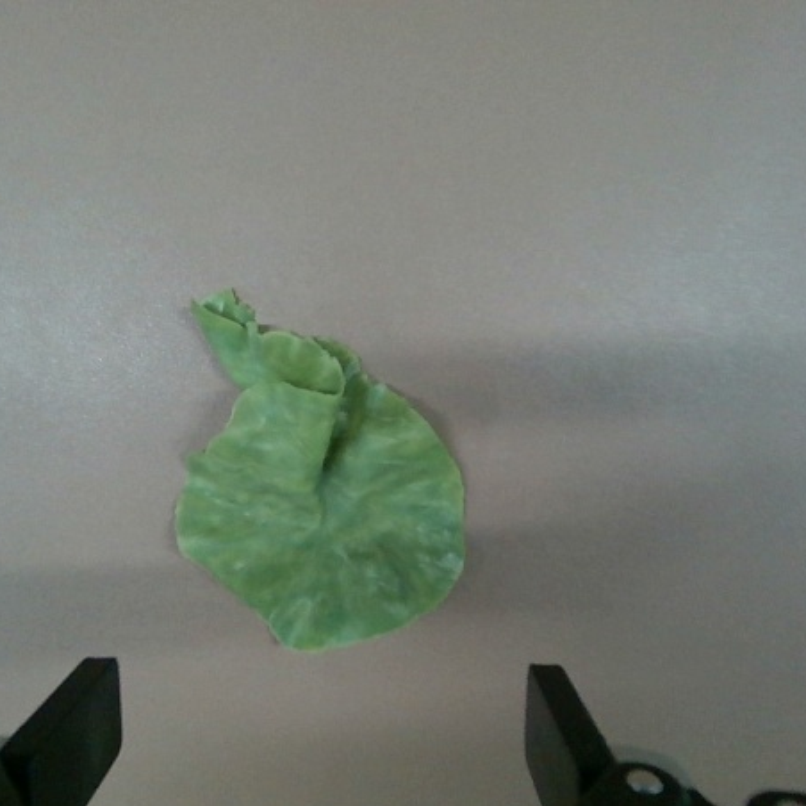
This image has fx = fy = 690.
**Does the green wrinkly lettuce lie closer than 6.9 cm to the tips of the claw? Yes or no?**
no

